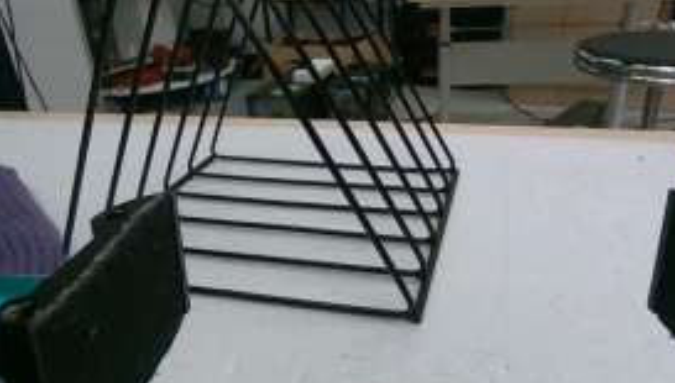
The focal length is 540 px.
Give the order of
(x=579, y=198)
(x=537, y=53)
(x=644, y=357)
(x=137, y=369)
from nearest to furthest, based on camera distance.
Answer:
1. (x=137, y=369)
2. (x=644, y=357)
3. (x=579, y=198)
4. (x=537, y=53)

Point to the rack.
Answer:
(315,147)

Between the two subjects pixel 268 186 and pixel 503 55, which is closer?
pixel 268 186

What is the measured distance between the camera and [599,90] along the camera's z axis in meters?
2.356

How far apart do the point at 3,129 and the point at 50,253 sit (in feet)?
1.110

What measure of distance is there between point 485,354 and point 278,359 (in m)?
0.084

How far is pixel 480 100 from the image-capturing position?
268.7 cm

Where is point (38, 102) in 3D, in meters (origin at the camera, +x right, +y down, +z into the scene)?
(-1.130, -0.337, 2.079)

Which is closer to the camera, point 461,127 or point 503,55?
point 461,127

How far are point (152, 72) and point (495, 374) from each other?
9.822 ft

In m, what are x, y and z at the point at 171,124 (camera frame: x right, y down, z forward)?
(-0.155, -0.063, 0.513)

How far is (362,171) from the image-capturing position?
384 mm

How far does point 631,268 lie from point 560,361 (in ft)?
0.267

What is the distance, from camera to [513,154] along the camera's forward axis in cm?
39.3

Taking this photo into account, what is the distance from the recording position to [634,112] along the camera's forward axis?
2225 mm

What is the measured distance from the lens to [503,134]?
0.439 metres

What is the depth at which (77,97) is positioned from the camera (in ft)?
7.443

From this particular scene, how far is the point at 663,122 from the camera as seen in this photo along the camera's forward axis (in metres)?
2.185
